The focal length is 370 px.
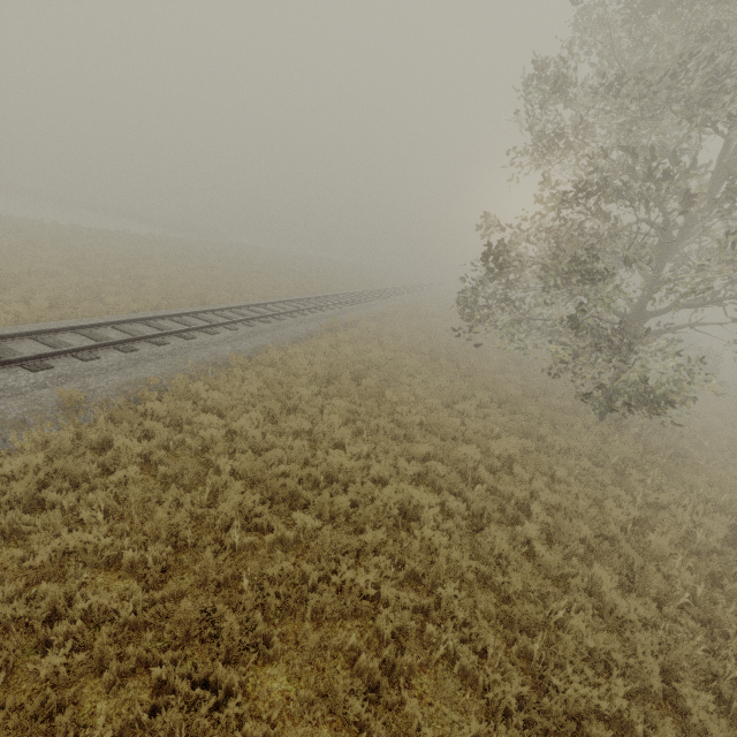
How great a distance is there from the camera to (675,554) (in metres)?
7.56

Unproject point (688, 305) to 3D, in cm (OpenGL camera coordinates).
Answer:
(1155, 227, -1332)

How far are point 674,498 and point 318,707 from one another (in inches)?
417

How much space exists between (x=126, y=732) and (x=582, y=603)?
21.3 ft

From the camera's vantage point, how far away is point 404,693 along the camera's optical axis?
420 centimetres

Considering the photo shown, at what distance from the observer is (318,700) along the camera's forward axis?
413cm

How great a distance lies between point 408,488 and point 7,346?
1033cm

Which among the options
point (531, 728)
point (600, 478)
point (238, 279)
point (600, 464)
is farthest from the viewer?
point (238, 279)

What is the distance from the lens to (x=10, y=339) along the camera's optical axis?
9.32 m

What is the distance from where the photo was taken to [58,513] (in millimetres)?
5348

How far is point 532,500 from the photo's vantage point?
848 centimetres

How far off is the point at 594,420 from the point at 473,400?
5417 mm

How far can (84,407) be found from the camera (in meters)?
7.89

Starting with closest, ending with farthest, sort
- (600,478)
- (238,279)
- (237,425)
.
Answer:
(237,425) < (600,478) < (238,279)

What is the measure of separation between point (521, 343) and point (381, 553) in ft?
33.7

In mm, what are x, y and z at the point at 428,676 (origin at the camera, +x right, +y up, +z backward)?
(785, -4000, -4785)

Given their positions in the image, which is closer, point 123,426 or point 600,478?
point 123,426

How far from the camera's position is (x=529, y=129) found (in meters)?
11.1

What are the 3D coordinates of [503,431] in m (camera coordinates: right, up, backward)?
(4.36, -2.02, -11.87)

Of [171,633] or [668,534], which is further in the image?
[668,534]

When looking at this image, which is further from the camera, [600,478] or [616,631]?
[600,478]

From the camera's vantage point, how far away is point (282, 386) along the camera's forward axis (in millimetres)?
11641
